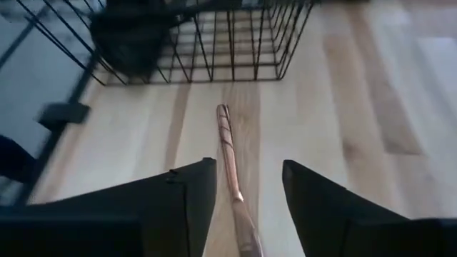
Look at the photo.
Find the left/right offset of the black basket near (178, 43) relative to the tips of the gripper. Use millimeters.
89mm to the left

To point my fingers straight at the black basket near (178, 43), up or down in my image?
up

Tell me the distance from the viewpoint to the black basket near (178, 43). Use millimeters.
350mm

